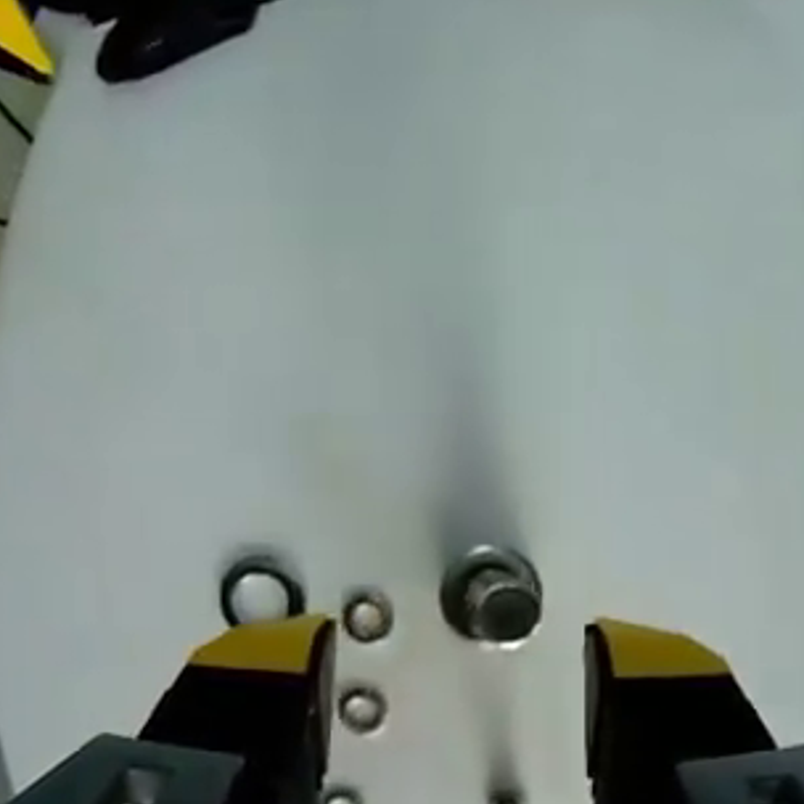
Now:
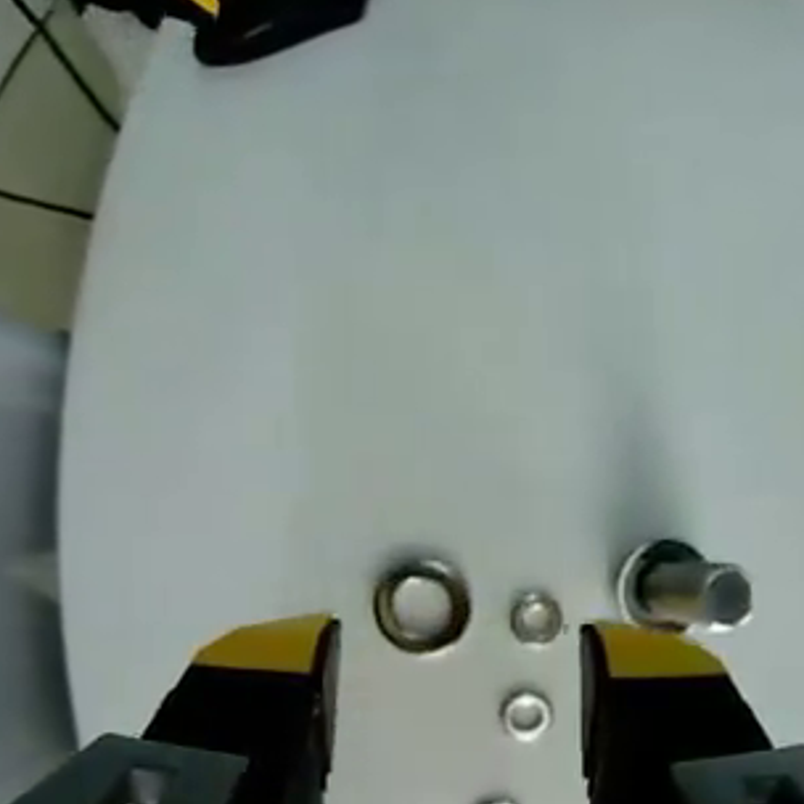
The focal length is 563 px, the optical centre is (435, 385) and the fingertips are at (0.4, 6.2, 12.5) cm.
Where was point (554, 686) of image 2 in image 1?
[390, 685]
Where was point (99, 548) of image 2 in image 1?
[14, 547]
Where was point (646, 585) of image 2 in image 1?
[467, 593]
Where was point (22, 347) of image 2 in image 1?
out of view
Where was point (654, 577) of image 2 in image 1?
[470, 588]
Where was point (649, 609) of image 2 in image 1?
[462, 620]
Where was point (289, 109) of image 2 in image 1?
[179, 122]
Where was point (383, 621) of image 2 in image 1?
[228, 614]
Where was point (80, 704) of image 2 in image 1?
out of view
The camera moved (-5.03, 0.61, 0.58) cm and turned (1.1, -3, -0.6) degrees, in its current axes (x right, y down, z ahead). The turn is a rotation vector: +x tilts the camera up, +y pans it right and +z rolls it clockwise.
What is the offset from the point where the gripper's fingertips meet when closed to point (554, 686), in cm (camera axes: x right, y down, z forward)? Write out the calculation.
Match in image 1: (390, 685)
Lens distortion: too large to triangulate
Depth by eye ≈ 18.0 cm
Right of the camera ≈ 4.3 cm
Down from the camera ≈ 10.9 cm
Offset = (right, down, depth) - fingertips = (4.3, 10.9, 18.0) - (0.4, 6.2, 12.5) = (3.9, 4.7, 5.5) cm
Between the fingers? no
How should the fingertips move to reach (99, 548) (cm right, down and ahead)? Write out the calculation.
Match in image 1: (14, 547)
Lens distortion: too large to triangulate
Depth by eye ≈ 20.5 cm
Right of the camera ≈ -14.6 cm
Down from the camera ≈ 7.1 cm
Offset = (right, down, depth) - fingertips = (-14.6, 7.1, 20.5) - (0.4, 6.2, 12.5) = (-15.0, 0.9, 8.0) cm
Between the fingers? no
